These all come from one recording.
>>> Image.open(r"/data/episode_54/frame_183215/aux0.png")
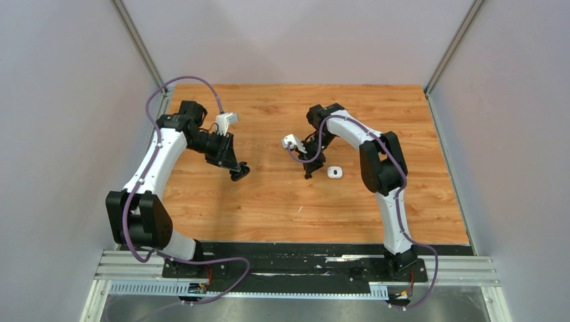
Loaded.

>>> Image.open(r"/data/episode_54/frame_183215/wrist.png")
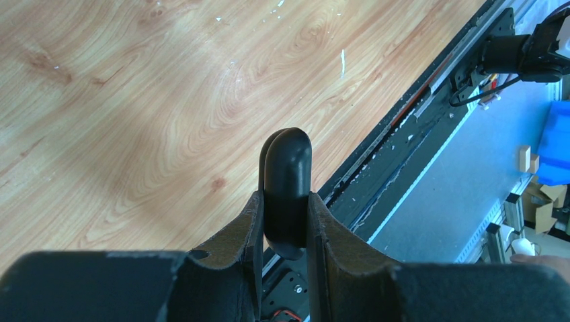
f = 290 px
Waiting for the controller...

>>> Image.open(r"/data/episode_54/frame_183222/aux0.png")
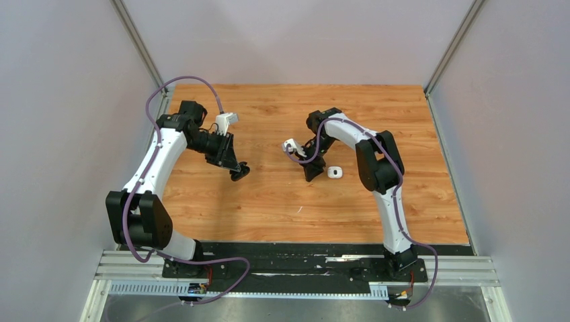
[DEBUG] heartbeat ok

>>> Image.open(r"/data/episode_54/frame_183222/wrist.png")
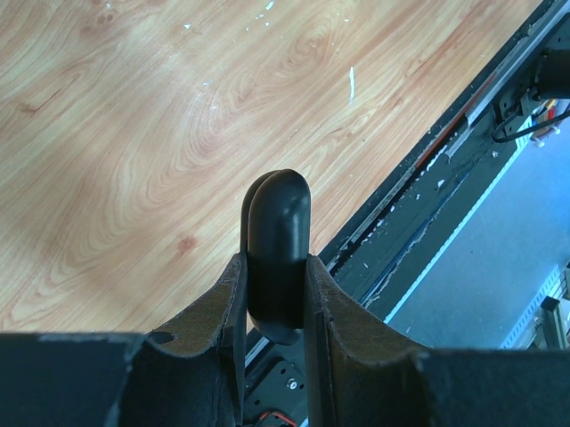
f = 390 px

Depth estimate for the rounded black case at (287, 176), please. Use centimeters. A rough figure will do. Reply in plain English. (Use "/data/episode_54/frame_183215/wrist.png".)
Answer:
I'd estimate 13cm.
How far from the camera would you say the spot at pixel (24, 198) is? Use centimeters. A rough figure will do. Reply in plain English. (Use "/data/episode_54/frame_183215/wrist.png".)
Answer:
About 22cm from the camera.
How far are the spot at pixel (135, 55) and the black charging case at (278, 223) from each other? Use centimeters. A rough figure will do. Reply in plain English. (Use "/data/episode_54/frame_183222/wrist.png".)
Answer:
Around 19cm.
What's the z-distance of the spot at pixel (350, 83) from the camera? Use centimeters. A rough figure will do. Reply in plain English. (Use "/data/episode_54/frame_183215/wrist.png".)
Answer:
The spot at pixel (350, 83) sits about 38cm away.
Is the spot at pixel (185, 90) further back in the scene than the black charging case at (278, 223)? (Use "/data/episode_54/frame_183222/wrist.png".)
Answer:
Yes.
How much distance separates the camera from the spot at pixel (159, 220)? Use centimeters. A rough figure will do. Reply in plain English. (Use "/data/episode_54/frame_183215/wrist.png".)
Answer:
It's about 29cm away.
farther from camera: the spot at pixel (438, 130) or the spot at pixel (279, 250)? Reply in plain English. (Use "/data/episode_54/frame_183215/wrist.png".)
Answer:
The spot at pixel (438, 130) lies farther out.
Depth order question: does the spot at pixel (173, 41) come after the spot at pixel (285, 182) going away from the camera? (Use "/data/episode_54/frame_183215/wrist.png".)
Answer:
Yes.
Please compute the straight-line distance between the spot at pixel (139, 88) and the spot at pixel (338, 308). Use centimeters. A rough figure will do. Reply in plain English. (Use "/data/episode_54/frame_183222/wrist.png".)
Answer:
It comes to 23cm.
